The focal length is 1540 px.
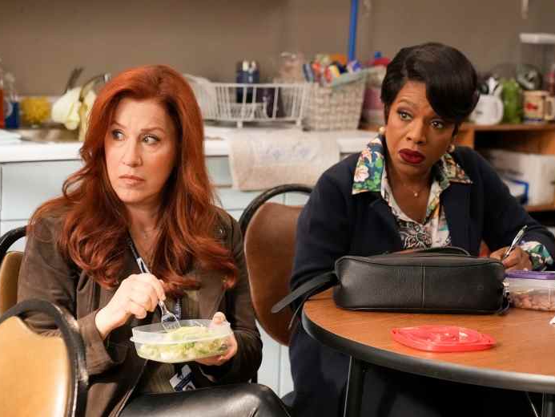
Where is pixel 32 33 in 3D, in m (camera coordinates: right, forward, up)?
(-0.87, 5.43, 0.62)

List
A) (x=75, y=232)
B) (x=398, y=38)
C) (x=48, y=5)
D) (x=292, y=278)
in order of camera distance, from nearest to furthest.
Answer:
1. (x=75, y=232)
2. (x=292, y=278)
3. (x=48, y=5)
4. (x=398, y=38)

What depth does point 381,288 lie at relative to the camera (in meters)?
2.76

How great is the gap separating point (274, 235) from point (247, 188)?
1184 mm

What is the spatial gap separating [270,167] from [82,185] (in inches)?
86.0

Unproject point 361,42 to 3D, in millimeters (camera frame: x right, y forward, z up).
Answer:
(346, 6316, 683)

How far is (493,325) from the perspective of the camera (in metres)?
2.69

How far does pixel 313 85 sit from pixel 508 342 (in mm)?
3003

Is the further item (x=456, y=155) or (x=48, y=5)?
(x=48, y=5)

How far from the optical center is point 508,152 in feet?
20.2

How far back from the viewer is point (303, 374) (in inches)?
127

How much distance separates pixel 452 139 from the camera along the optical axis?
3.49 m

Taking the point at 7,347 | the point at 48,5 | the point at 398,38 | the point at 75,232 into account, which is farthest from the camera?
the point at 398,38

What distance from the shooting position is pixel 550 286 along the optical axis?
9.40 ft

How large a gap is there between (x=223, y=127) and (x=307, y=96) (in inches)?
12.6

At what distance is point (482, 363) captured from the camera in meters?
2.31

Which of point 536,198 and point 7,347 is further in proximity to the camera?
point 536,198

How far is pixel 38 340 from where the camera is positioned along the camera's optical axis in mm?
2017

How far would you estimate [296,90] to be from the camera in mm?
5480

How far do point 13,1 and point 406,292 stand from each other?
2.96 meters

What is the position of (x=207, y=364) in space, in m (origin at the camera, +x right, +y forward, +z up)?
(-0.12, 2.66, -0.27)

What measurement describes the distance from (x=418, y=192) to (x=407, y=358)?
1.12 metres

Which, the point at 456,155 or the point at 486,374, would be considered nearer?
the point at 486,374
